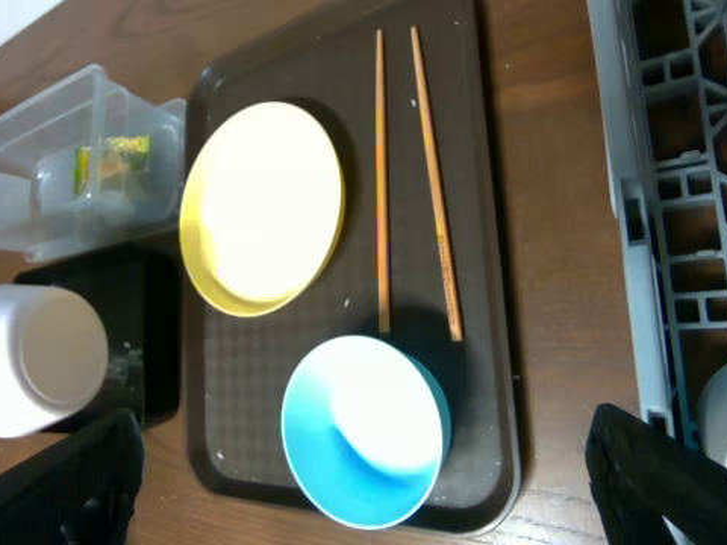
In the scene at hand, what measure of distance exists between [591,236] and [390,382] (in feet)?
0.534

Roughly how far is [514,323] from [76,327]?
0.324 metres

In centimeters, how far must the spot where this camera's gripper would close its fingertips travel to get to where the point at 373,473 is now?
27.8

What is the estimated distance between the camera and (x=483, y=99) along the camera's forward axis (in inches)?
13.22

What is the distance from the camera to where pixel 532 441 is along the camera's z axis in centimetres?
30.3

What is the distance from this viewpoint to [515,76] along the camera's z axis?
332 mm

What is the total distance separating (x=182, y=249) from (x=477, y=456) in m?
0.313

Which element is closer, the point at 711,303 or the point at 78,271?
the point at 711,303

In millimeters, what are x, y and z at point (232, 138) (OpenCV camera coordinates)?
(-121, -123, 449)

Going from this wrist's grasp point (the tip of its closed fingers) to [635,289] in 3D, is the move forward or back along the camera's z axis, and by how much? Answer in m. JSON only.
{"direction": "forward", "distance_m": 0.101}

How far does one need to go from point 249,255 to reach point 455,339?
0.205 m

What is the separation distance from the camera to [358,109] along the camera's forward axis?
39.3cm

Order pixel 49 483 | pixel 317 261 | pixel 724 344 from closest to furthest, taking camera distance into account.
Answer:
pixel 49 483 → pixel 724 344 → pixel 317 261

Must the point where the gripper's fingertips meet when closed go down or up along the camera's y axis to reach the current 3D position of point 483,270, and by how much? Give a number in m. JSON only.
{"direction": "up", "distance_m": 0.036}

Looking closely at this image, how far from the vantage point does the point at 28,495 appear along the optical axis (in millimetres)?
64

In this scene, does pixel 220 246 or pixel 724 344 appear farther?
pixel 220 246

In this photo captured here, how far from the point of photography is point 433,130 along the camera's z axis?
14.02 inches

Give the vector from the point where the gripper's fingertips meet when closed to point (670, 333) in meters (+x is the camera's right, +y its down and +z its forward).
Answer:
(0.163, -0.002, 0.165)

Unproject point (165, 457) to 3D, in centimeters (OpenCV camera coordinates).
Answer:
(-19.1, 18.0, 47.1)

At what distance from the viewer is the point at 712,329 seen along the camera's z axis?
0.255 m

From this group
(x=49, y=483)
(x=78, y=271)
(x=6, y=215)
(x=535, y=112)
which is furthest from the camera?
(x=6, y=215)

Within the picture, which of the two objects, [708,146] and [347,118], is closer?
[708,146]

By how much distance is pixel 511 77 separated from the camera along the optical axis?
1.094 feet

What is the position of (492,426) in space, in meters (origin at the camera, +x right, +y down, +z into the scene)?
(0.082, 0.098, 0.313)

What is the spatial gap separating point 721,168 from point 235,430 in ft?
1.295

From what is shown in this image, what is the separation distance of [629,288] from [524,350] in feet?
0.400

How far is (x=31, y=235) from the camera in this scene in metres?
0.530
